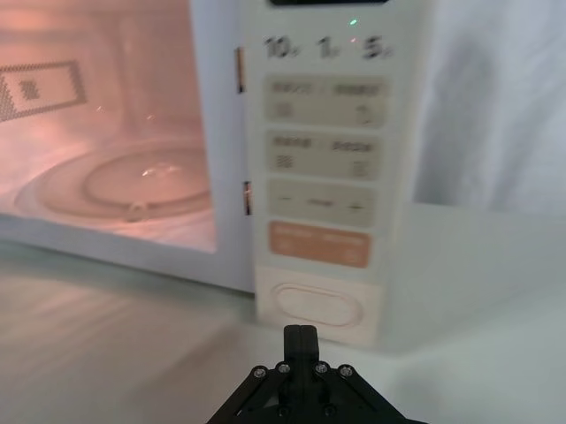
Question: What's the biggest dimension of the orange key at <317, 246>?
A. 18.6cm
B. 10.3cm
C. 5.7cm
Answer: C

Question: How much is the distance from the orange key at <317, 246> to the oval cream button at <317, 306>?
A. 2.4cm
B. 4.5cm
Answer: B

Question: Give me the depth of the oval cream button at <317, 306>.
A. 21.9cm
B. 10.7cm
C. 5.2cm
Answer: A

